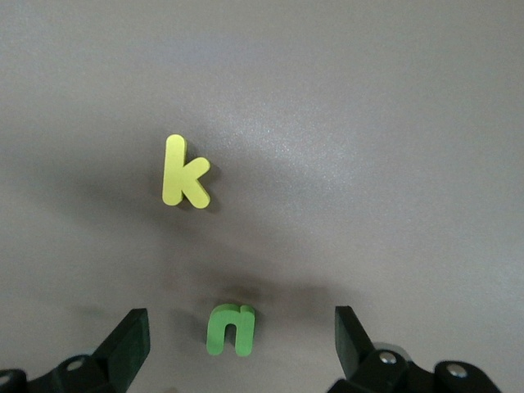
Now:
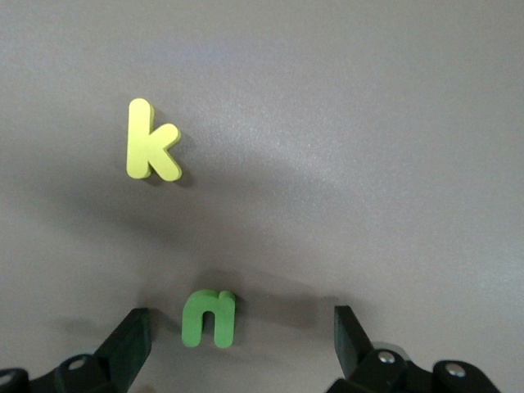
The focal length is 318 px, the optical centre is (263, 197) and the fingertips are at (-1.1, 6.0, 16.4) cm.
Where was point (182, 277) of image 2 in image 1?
[207, 290]
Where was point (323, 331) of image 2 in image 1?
[325, 332]
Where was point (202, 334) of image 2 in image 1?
[225, 344]
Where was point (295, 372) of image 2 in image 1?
[305, 376]
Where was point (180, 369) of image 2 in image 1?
[204, 374]
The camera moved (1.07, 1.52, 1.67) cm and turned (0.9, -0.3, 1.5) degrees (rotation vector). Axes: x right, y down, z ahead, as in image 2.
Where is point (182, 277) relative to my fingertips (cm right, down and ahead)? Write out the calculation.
Same point in image 1: (207, 290)
Lens distortion: small
Without the rotation = (207, 290) rotated by (-0.9, 0.3, -1.5) degrees = (211, 297)
Disparity in x = 211 − 182 = 29 px
Pixels from centre = 211 − 263 = -52 px
Depth = (focal length × move right − pixels from centre × move ahead) / disparity = (318 × 1.07 − (-52) × 1.67) / 29 = (340.26 − (-86.84)) / 29 = 427.1 / 29 = 14.7 cm
Right of the camera = (x − centre x) × depth / focal length = (182 − 263) × 14.7 / 318 = -3.7 cm
Down from the camera = (y − centre y) × depth / focal length = (277 − 197) × 14.7 / 318 = 3.7 cm
Offset = (right, down, depth) − fingertips = (-3.7, 3.7, 14.7) − (-1.1, 6.0, 16.4) = (-2.6, -2.3, -1.7) cm
Would the fingertips close on that exact spot? no
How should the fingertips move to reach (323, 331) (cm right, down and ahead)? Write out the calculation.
Same point in image 1: (325, 332)
Lens distortion: small
Without the rotation = (325, 332) rotated by (-0.9, 0.3, -1.5) degrees = (331, 336)
Disparity in x = 331 − 323 = 8 px, too small to triangulate
Depth by eye ≈ 15.3 cm
Right of the camera = (x − centre x) × depth / focal length = (323 − 263) × 15.3 / 318 = 2.9 cm
Down from the camera = (y − centre y) × depth / focal length = (331 − 197) × 15.3 / 318 = 6.4 cm
Offset = (right, down, depth) − fingertips = (2.9, 6.4, 15.3) − (-1.1, 6.0, 16.4) = (4.0, 0.4, -1.1) cm
Would the fingertips close on that exact spot? maybe
